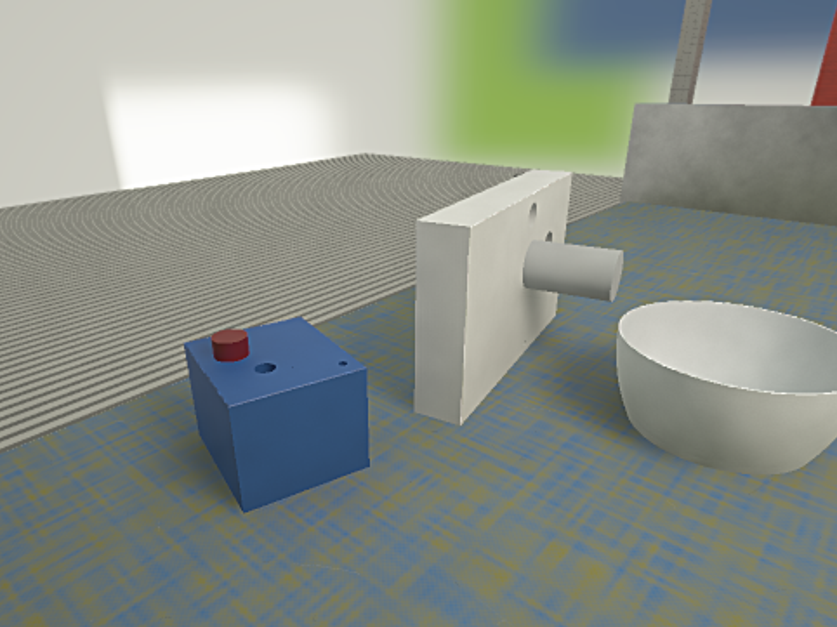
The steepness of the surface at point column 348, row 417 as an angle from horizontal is 90°.
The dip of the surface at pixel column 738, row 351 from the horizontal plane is 76°.
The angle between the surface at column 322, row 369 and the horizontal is 1°.
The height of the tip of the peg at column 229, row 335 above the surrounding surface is 0.4in.
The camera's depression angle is 22°.
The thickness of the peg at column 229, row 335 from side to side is 0.7in.
